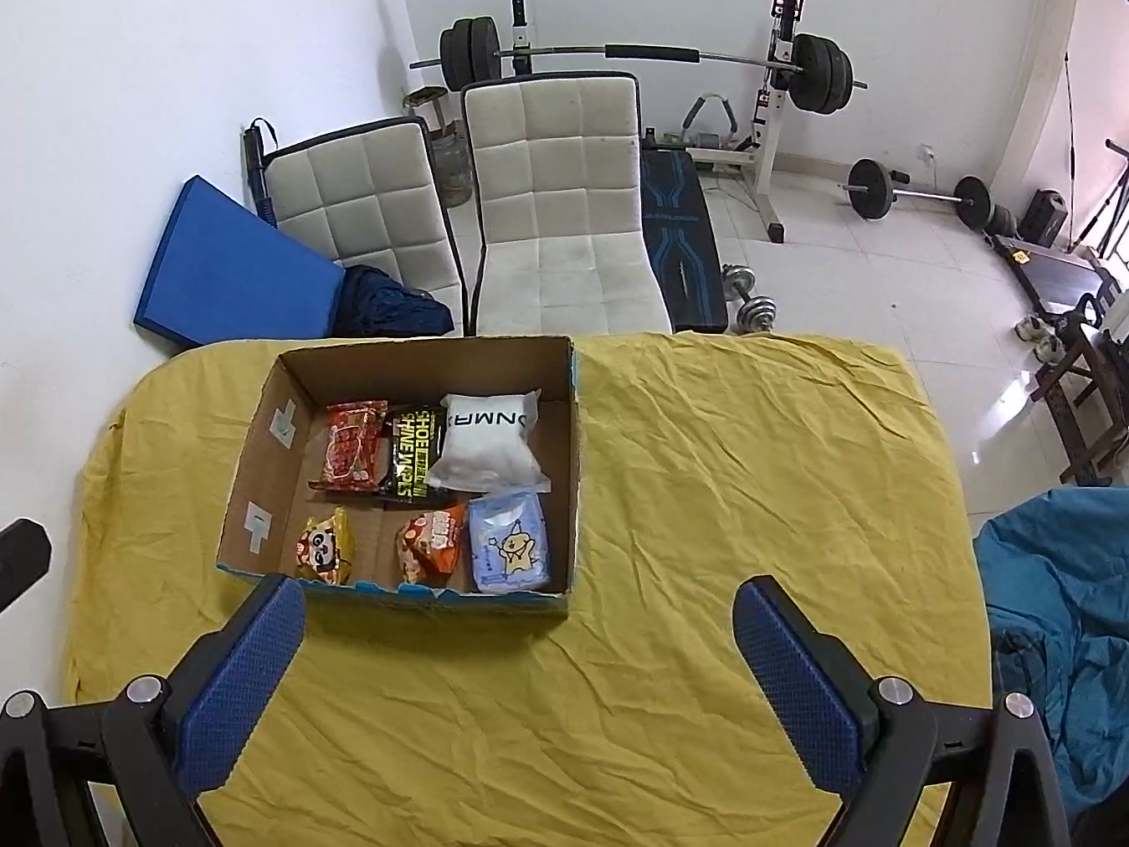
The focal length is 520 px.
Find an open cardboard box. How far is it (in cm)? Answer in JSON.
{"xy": [263, 465], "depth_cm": 50.4}
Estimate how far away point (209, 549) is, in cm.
52.9
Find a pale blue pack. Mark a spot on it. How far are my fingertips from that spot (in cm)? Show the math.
Where the fingertips would meet: at (522, 566), depth ≈ 12.9 cm
Pale blue pack: at (511, 543), depth ≈ 48.0 cm
Ahead = object depth - fingertip depth = 48.0 - 12.9 = 35.1 cm
Right of the fingertips ≈ -0.7 cm
Down from the fingertips ≈ 7.6 cm
Distance = √(ahead² + right² + down²) = √(35.1² + (-0.7)² + 7.6²) = 35.9 cm
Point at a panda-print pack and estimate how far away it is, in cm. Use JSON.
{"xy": [325, 548], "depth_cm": 48.3}
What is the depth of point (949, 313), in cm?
145.8
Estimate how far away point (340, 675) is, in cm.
45.1
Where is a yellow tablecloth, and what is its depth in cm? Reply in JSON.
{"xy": [731, 490], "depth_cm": 52.5}
